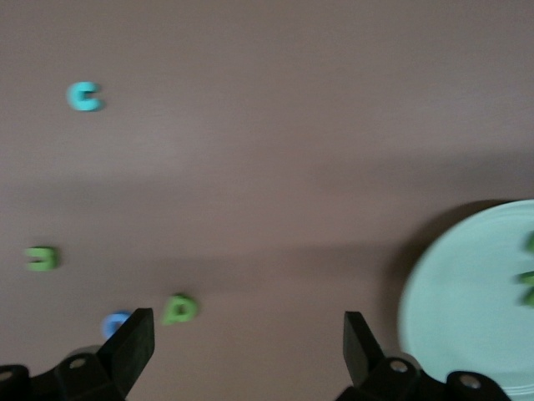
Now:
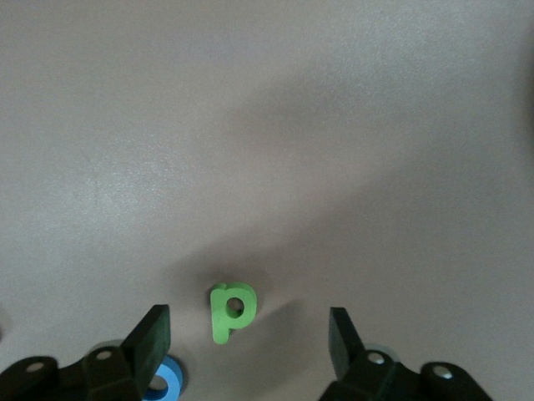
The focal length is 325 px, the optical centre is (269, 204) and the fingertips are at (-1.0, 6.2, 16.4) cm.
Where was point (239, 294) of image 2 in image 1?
[185, 304]
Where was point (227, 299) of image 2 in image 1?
[177, 304]
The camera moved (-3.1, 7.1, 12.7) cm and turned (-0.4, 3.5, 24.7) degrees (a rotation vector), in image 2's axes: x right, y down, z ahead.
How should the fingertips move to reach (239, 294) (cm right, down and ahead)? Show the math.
Match in image 1: (185, 304)
Lens distortion: small
Corrected for the turn = (185, 304) rotated by (0.4, -3.5, -24.7) degrees = (214, 333)
Disparity in y = 333 − 294 = 39 px
Pixels from centre = 333 − 204 = 129 px
Depth = (focal length × move down − pixels from centre × move ahead) ÷ disparity = (325 × 7.1 − 129 × 12.7) ÷ 39 = (2307.5 − 1638.3) ÷ 39 = 669.2 ÷ 39 = 17.2 cm
Right of the camera = (x − centre x) × depth ÷ focal length = (239 − 269) × 17.2 ÷ 325 = -1.6 cm
Down from the camera = (y − centre y) × depth ÷ focal length = (294 − 204) × 17.2 ÷ 325 = 4.8 cm
Offset = (right, down, depth) − fingertips = (-1.6, 4.8, 17.2) − (-1.0, 6.2, 16.4) = (-0.6, -1.4, 0.8) cm
Would the fingertips close on that exact spot? maybe
